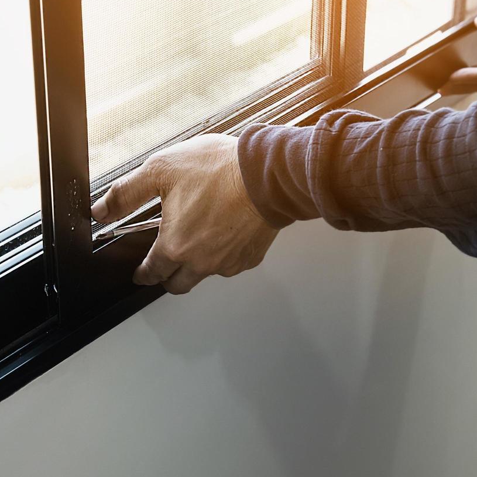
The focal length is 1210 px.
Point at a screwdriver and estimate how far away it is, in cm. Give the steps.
Position in the image: (130, 229)
Edge pixels: (98, 237), (162, 219)
Span in the image = sqrt((162 - 98)^2 + (237 - 219)^2) = 66 px
Real span: about 5.6 cm
Depth = focal length * real span / span in the image = 1210 * 5.6 / 66 = 102.7 cm
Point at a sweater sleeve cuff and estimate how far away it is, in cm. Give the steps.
Position in the image: (277, 172)
Edge pixels: (263, 123), (290, 224)
Span in the image = sqrt((290 - 263)^2 + (224 - 123)^2) = 105 px
Real span: about 8.0 cm
Depth = focal length * real span / span in the image = 1210 * 8.0 / 105 = 92.2 cm
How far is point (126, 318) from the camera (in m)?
1.00
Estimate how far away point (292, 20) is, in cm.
115.8
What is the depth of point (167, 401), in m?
1.08
